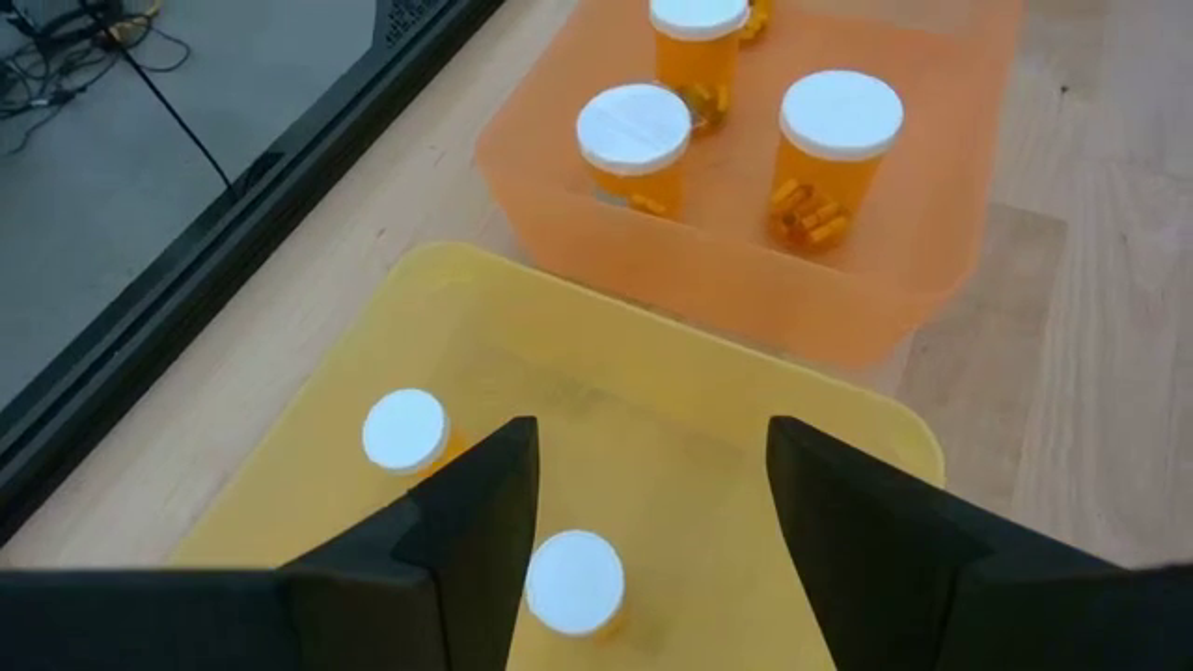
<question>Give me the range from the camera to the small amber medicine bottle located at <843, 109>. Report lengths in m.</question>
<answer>0.230 m</answer>
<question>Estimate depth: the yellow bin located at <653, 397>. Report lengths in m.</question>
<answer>0.247 m</answer>
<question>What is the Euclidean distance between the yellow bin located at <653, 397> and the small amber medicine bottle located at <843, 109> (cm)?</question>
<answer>13.4 cm</answer>
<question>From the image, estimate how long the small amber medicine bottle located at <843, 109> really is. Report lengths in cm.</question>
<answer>7.4 cm</answer>
